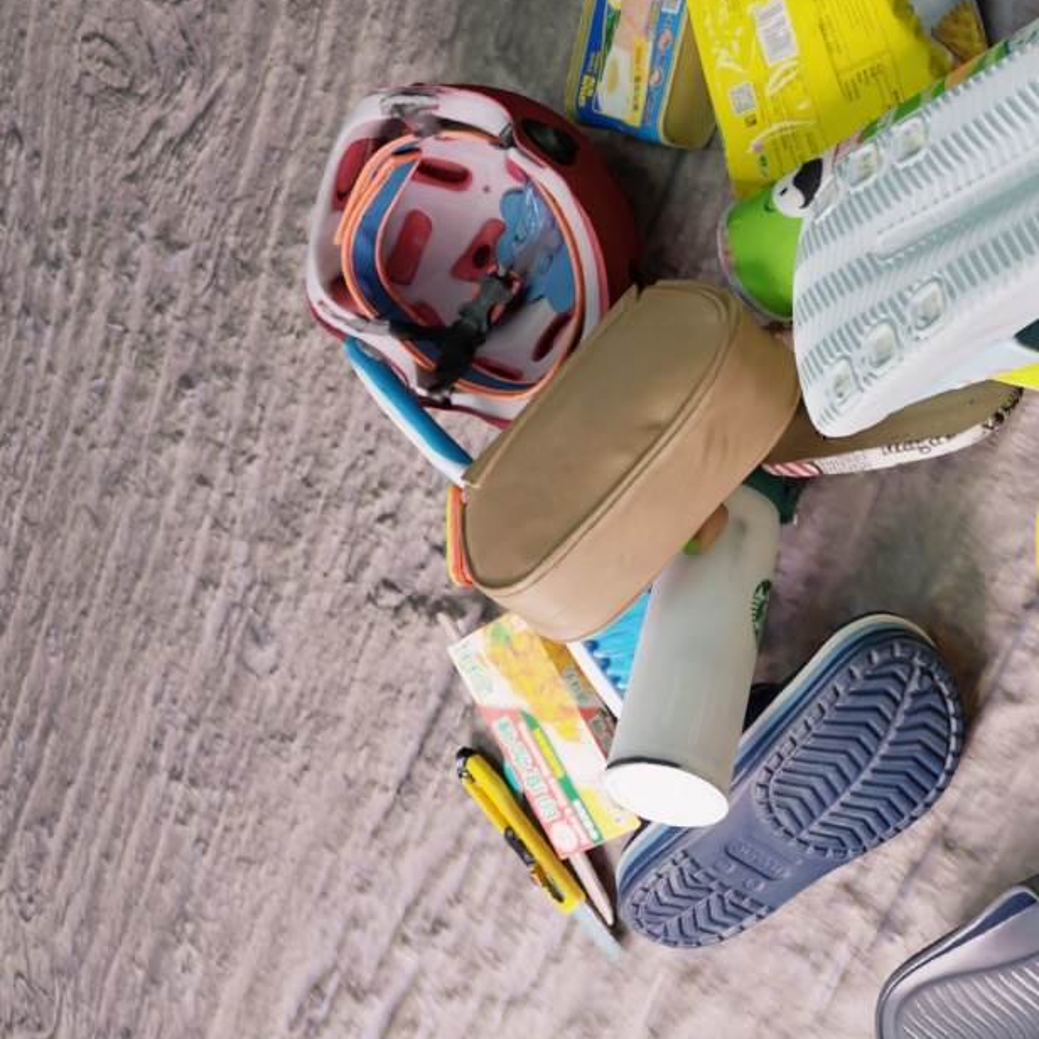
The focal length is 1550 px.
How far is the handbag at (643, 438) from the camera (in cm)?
83.8
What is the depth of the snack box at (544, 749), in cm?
97.9
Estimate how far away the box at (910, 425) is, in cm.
82.8
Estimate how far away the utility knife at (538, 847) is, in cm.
106.3
